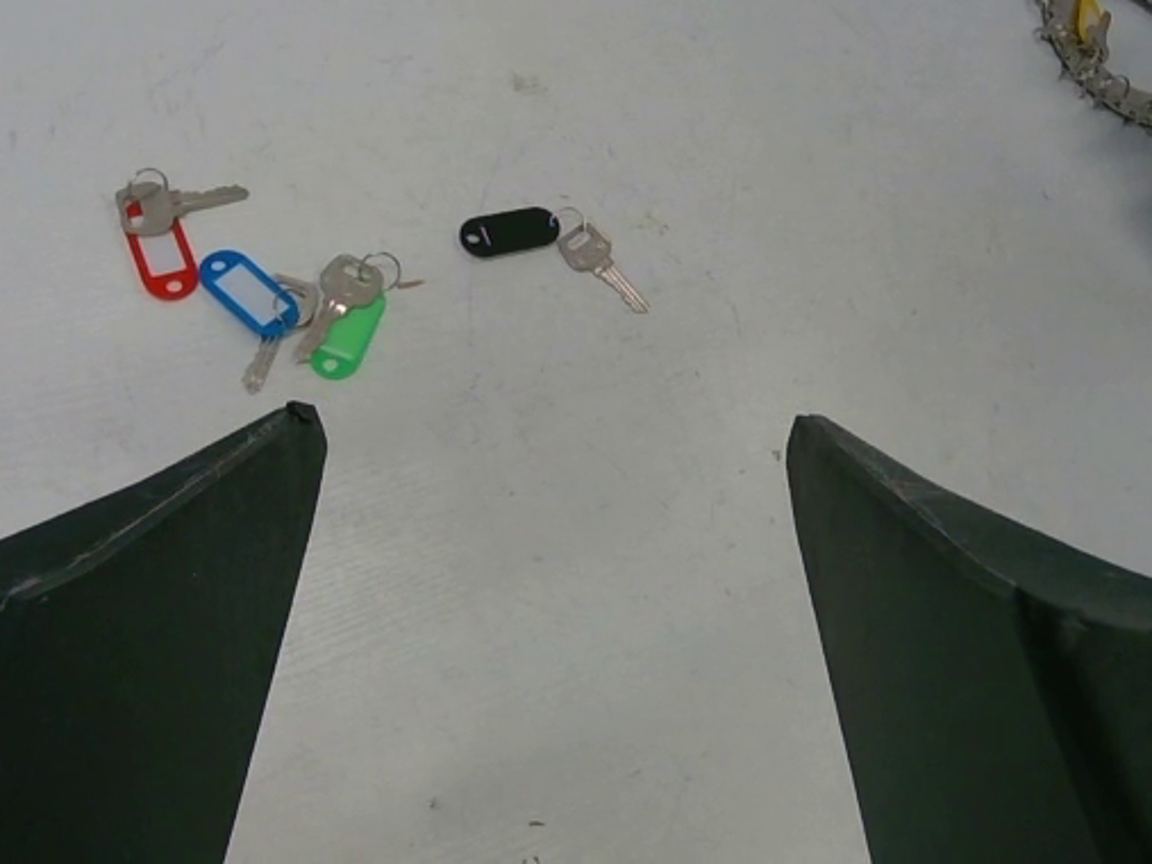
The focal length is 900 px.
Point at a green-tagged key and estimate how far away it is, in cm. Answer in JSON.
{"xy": [339, 358], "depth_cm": 37.6}
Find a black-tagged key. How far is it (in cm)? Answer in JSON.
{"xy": [526, 228], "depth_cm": 42.2}
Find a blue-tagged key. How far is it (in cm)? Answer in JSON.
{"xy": [232, 278], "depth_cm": 37.6}
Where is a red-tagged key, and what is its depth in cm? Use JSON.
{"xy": [167, 271], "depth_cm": 37.2}
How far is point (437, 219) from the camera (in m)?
0.416
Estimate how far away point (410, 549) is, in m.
0.357
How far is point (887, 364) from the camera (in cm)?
45.1
